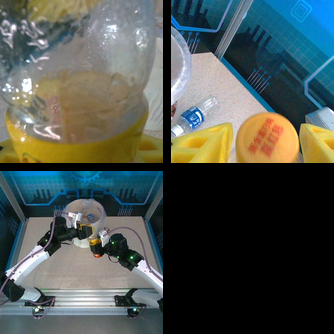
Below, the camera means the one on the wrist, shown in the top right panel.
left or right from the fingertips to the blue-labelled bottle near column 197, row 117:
left
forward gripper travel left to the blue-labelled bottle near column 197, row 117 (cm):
25.0
